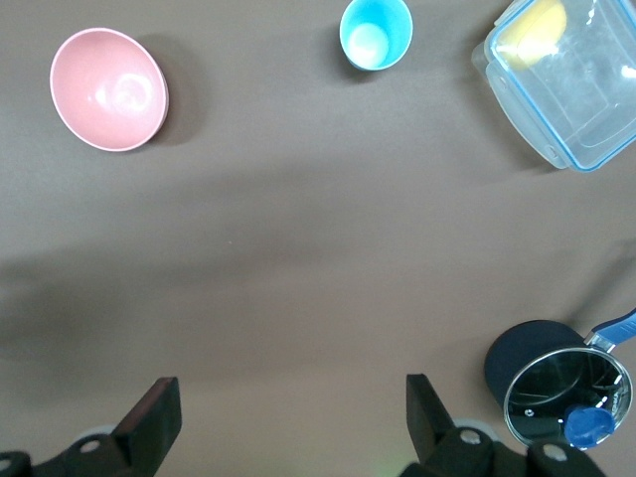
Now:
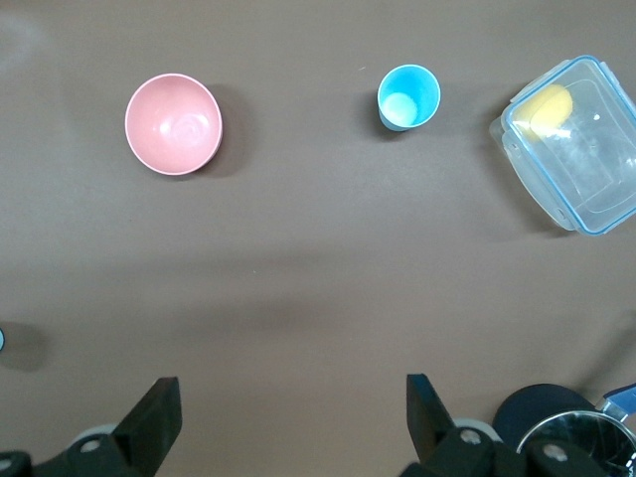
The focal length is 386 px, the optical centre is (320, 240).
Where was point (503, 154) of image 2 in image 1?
[487, 86]
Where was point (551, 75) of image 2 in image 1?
out of view
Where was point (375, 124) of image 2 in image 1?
[342, 65]
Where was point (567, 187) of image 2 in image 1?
[559, 120]
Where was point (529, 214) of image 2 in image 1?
[517, 150]
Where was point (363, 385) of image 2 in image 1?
[355, 341]
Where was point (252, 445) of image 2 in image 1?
[254, 407]
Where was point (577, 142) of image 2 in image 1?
[572, 67]
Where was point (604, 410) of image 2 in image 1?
[593, 344]
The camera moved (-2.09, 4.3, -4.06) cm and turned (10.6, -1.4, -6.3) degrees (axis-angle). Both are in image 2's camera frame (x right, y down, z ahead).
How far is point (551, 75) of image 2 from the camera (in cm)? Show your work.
Same point in image 1: out of view, so can't triangulate
Depth by eye ≈ 46.8 cm
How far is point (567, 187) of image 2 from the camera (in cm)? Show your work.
Same point in image 1: (559, 120)
Lens distortion: small
Without the rotation = (559, 120) rotated by (-10.6, 1.4, 6.3) degrees = (572, 220)
Disparity in y = 220 - 187 = 33 px
Pixels from centre = 220 - 240 = -20 px
Depth = (focal length * move down - pixels from centre * move ahead) / disparity = (386 * 4.3 - (-20) * (-4.06)) / 33 = (1659.8 - 81.2) / 33 = 1578.6 / 33 = 47.8 cm
